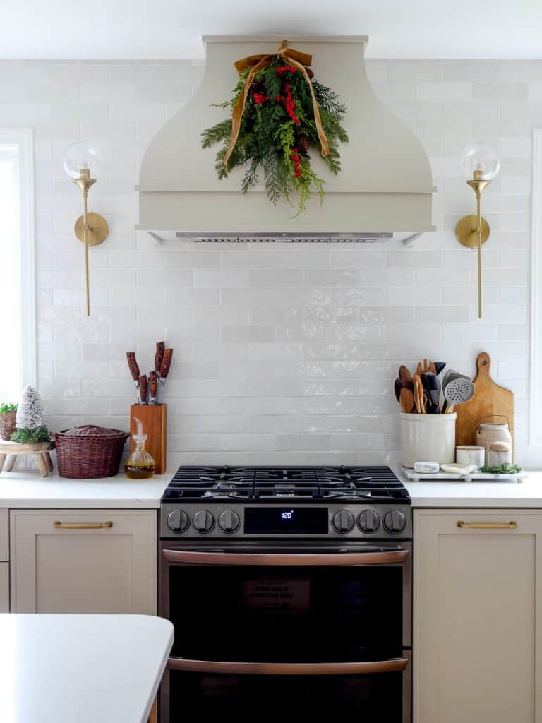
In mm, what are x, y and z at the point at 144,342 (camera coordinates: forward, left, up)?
(3115, 589, 90)

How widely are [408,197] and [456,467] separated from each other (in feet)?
3.79

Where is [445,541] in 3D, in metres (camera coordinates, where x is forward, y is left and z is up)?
(2.52, -0.66, -0.68)

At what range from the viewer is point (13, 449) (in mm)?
2895

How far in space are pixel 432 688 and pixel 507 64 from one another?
106 inches

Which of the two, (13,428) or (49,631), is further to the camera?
(13,428)

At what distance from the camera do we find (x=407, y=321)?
3.12m

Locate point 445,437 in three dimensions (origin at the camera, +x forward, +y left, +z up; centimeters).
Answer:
(295, -77, -33)

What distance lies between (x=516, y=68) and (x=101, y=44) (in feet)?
6.13

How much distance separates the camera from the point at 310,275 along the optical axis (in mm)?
3100

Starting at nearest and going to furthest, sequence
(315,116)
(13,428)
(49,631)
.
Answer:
(49,631) < (315,116) < (13,428)

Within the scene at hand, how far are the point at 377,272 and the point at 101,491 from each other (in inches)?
61.3

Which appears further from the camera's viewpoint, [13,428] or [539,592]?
[13,428]

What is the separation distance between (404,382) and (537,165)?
3.89ft

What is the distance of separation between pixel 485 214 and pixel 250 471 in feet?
5.25

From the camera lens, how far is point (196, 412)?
3113 mm

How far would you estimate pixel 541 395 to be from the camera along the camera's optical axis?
317 cm

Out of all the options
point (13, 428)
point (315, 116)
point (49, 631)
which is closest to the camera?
point (49, 631)

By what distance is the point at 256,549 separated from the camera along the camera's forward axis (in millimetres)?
2455

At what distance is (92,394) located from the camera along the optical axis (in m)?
3.12

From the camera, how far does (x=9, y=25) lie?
2.70 m

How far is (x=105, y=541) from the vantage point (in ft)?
8.26
